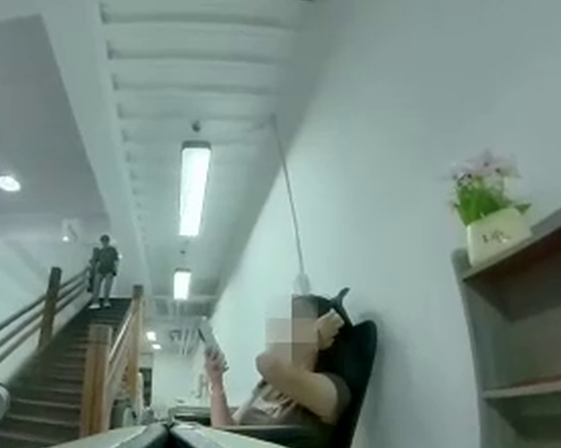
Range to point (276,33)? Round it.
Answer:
The camera is 179cm from point (276,33).
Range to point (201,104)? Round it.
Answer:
The camera is 211cm from point (201,104).
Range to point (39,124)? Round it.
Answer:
The camera is 188cm from point (39,124).
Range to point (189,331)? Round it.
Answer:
The camera is 371cm from point (189,331).
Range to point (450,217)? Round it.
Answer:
The camera is 80cm from point (450,217).
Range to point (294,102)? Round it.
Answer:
The camera is 191cm from point (294,102).
